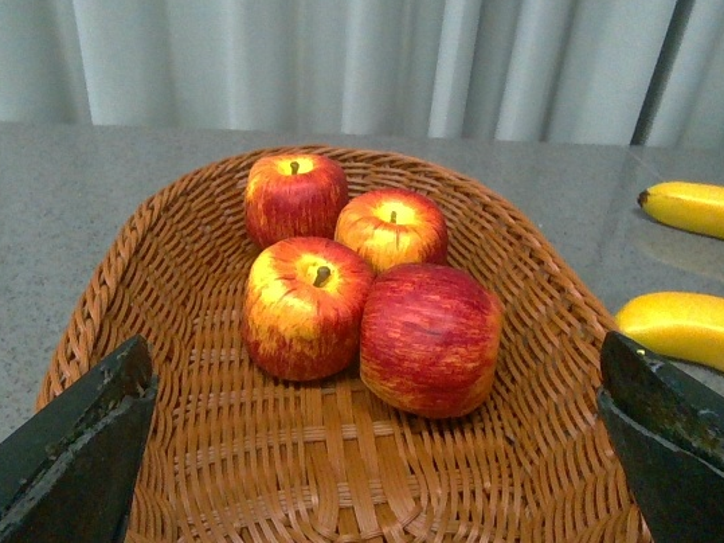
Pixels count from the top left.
Input: need width of the apple at pixel column 433, row 324
A: 36.1 cm
B: 5.9 cm
C: 10.8 cm
D: 19.7 cm
Output: B
Input: Which one's nearer, the apple at pixel column 433, row 324 or the banana at pixel column 699, row 207?
A: the banana
B: the apple
Output: B
